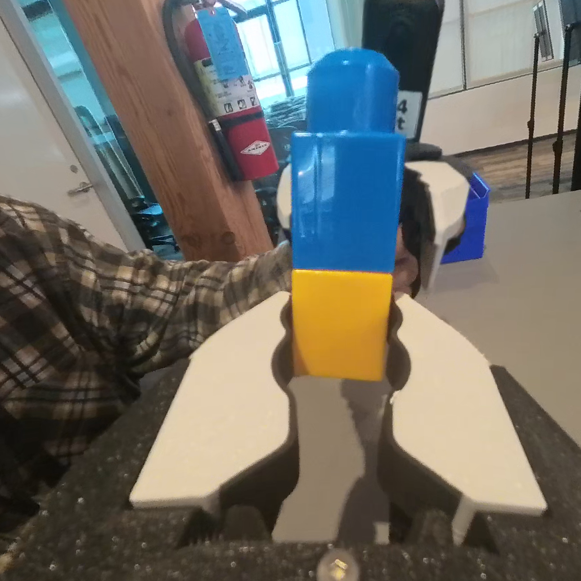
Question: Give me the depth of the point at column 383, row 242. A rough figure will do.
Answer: The z-distance from the camera to the point at column 383, row 242 is 11 cm.

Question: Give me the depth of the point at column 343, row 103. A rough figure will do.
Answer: The z-distance from the camera to the point at column 343, row 103 is 11 cm.

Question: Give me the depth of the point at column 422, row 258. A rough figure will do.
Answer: The z-distance from the camera to the point at column 422, row 258 is 18 cm.

